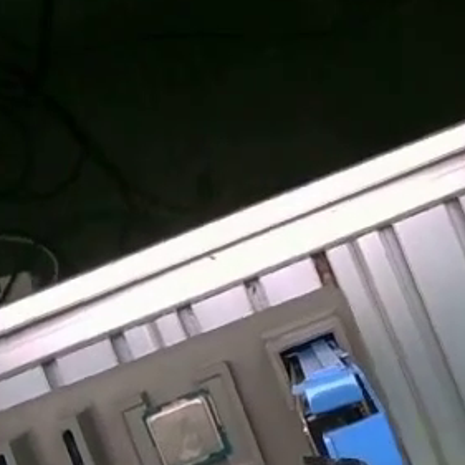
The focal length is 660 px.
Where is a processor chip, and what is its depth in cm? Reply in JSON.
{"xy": [184, 426], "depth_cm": 33.6}
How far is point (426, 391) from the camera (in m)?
0.360
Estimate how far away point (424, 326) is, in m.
0.363
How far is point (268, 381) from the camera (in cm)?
34.9
